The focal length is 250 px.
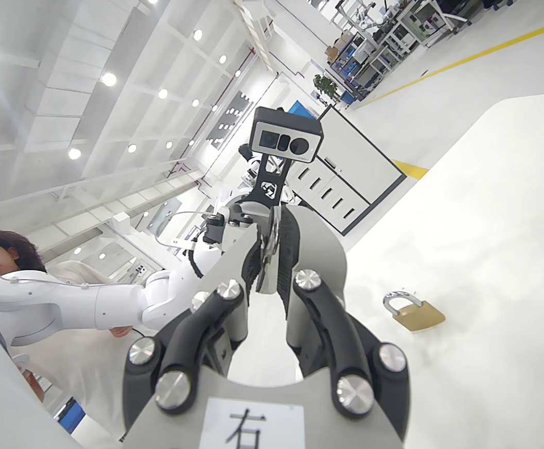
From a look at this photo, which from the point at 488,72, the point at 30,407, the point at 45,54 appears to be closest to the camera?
the point at 30,407

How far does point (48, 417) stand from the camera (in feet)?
1.05

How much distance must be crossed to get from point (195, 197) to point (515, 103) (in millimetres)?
5654

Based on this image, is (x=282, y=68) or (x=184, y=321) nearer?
(x=184, y=321)

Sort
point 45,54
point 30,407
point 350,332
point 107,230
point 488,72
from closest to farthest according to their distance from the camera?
point 350,332, point 30,407, point 488,72, point 45,54, point 107,230

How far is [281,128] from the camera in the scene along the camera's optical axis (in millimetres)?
228

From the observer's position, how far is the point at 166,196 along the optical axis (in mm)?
5536

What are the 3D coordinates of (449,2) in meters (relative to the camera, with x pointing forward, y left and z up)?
(3.104, -2.368, 2.931)

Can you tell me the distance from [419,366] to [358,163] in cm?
204.0

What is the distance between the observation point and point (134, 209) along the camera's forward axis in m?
4.97

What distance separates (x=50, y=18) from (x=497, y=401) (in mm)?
3708

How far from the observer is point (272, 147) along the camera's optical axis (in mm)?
237

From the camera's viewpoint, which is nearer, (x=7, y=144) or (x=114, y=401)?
(x=114, y=401)

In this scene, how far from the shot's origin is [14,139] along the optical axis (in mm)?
2496

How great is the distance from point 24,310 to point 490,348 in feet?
2.30

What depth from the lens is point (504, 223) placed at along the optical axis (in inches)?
10.83

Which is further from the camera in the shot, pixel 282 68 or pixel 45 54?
pixel 282 68

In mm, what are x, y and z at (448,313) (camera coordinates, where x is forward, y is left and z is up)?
(269, -190, -95)

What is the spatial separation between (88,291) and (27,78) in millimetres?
3282

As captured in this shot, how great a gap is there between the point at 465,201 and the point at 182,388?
1.357ft

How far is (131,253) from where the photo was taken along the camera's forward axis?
180.70 inches

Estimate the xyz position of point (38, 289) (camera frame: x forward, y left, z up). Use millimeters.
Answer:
(430, 458, -129)

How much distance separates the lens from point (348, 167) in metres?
2.12
